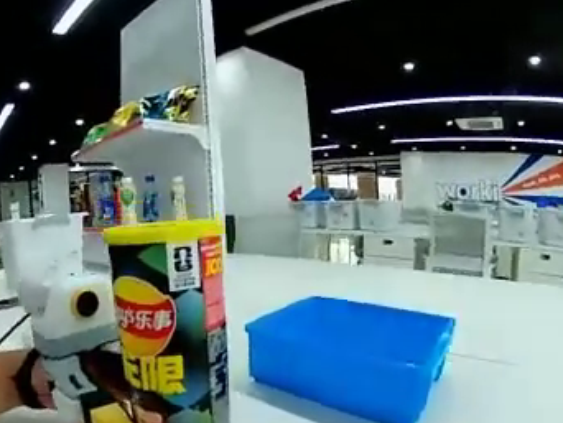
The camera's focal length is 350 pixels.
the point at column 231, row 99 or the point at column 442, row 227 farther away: point at column 231, row 99
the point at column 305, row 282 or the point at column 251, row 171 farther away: point at column 251, row 171
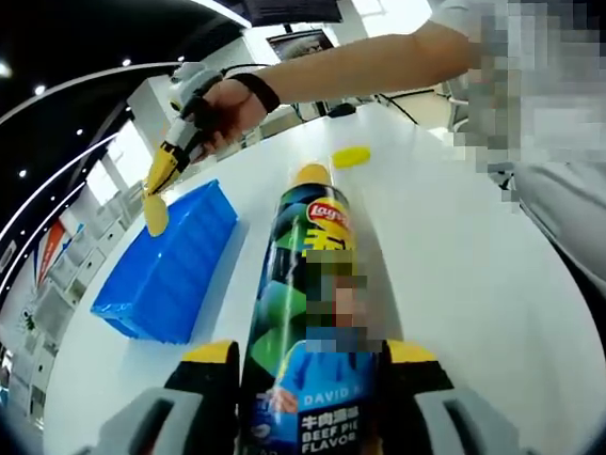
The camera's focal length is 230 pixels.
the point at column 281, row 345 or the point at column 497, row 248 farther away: point at column 497, row 248
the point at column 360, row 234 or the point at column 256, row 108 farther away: point at column 256, row 108
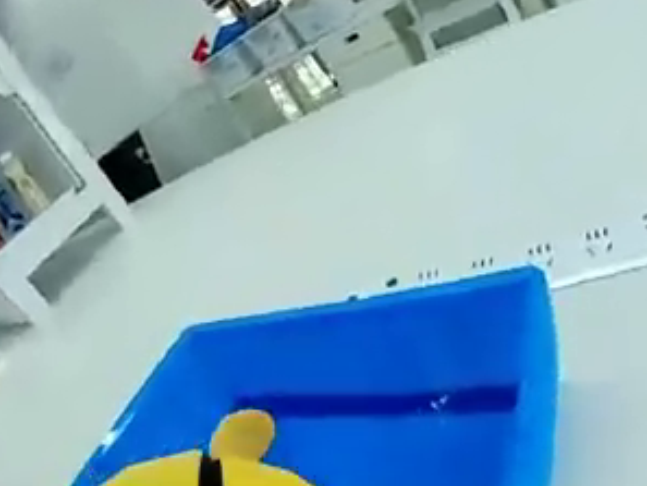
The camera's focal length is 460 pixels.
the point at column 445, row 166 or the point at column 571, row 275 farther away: point at column 445, row 166
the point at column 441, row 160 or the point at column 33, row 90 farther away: point at column 33, row 90
